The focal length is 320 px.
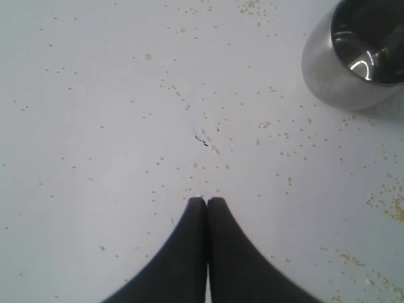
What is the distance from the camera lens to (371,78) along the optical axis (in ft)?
0.852

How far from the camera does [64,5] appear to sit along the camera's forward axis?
290 mm

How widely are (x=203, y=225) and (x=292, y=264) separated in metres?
0.193

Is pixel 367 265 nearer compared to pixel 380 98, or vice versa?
pixel 380 98

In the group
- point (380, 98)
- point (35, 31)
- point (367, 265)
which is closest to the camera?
point (380, 98)

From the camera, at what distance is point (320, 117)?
0.887 ft

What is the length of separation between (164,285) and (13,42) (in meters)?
0.300

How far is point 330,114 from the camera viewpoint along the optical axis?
0.270m

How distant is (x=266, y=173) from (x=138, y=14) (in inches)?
7.03

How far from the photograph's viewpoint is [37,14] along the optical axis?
0.952ft

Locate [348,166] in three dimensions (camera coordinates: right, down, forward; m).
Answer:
(0.118, 0.012, 0.266)

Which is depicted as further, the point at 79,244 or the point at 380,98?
the point at 79,244

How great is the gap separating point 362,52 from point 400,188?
0.366 feet

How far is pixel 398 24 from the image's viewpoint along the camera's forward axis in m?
0.216

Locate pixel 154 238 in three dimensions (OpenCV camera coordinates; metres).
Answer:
(-0.038, 0.070, 0.268)

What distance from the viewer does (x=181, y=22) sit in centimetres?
28.3

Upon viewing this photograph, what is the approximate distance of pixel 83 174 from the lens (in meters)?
0.275
